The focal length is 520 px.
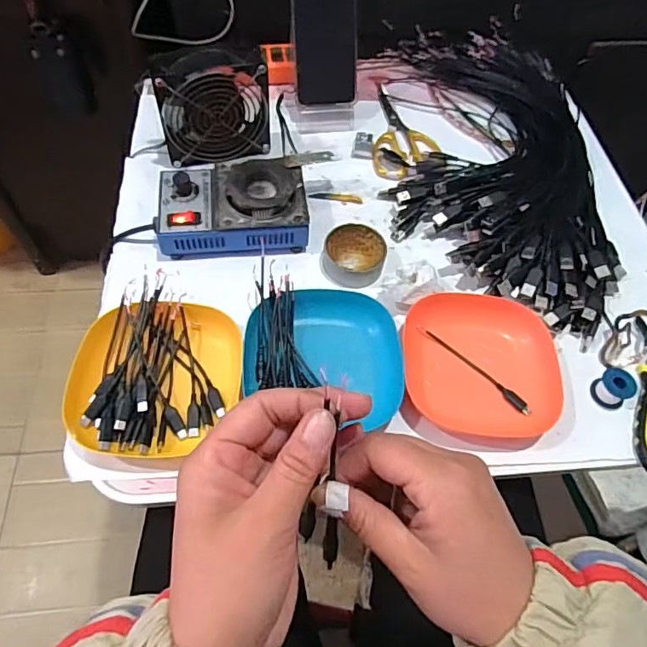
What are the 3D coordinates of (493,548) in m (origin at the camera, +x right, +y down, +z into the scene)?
(0.078, 0.102, 0.242)

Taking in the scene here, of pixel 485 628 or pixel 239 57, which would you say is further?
pixel 239 57

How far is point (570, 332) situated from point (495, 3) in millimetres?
474

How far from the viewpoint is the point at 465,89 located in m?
0.70

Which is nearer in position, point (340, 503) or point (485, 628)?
point (485, 628)

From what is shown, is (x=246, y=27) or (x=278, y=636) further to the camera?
(x=246, y=27)

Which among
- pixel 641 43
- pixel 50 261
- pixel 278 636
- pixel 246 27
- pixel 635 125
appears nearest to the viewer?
pixel 278 636

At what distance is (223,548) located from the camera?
0.22 m

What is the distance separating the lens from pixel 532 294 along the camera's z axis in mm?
506

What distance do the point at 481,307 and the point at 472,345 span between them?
0.126 feet

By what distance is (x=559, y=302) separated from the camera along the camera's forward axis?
1.680 feet

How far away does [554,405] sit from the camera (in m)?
0.46

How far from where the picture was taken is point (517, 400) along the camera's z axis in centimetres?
46.9

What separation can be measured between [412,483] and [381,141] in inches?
19.30

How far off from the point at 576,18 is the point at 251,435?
768mm

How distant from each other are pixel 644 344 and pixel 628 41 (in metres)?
0.49

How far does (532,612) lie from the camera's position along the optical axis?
23.7 centimetres

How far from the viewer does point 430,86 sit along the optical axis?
701 millimetres

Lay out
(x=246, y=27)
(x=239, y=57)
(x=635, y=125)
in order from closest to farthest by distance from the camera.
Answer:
(x=239, y=57), (x=246, y=27), (x=635, y=125)

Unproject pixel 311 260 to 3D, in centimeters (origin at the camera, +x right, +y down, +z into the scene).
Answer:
(-1.2, -6.7, 54.5)

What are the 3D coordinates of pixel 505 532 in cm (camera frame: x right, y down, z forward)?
(8.7, 9.9, 25.2)

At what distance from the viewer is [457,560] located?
241mm

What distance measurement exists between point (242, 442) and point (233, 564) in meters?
0.05
